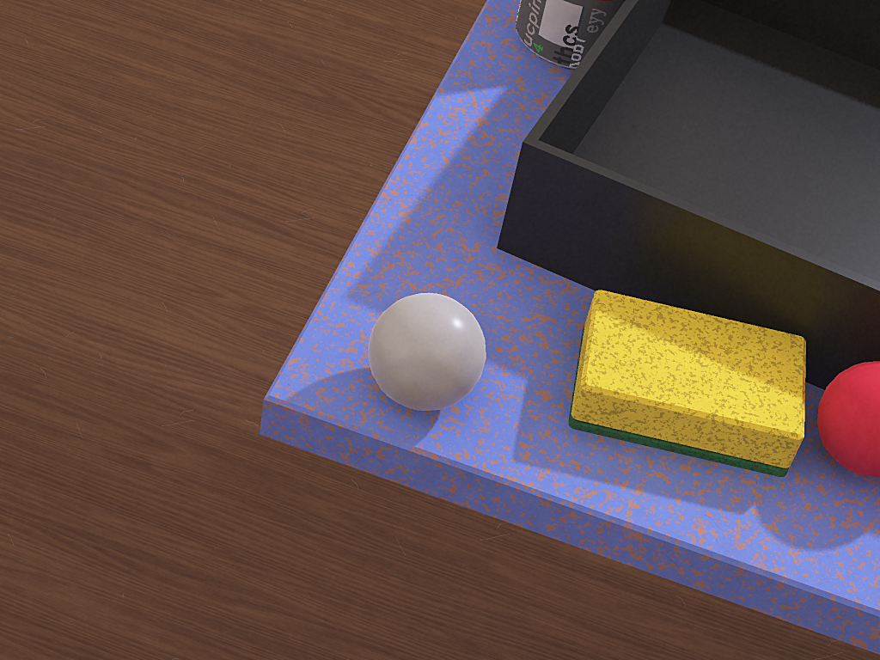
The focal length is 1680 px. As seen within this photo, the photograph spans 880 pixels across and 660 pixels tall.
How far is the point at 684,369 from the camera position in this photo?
0.821 metres

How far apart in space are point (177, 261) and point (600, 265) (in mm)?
1164

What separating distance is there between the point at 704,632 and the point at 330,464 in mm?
430

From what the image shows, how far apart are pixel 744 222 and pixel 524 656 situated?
820 millimetres

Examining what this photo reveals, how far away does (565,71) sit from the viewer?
3.376 ft

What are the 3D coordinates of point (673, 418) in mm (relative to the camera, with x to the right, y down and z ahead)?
(112, 43, 807)

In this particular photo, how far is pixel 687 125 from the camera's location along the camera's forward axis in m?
1.005

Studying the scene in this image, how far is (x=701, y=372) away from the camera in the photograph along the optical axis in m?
0.821

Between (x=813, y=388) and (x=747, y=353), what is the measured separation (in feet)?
0.187

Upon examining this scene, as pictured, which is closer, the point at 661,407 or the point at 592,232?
the point at 661,407

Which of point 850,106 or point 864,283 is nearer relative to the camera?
point 864,283

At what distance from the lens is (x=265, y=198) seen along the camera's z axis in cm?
207.7

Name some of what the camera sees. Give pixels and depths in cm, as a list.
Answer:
- sponge (690,383): 81.5 cm

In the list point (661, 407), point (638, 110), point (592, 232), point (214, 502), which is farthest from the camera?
point (214, 502)

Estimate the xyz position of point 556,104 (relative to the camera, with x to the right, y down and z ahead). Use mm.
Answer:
(61, -119, 881)

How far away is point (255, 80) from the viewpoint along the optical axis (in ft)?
7.337

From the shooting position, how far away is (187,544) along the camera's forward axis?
1700 millimetres

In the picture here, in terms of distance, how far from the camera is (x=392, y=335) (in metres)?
0.785
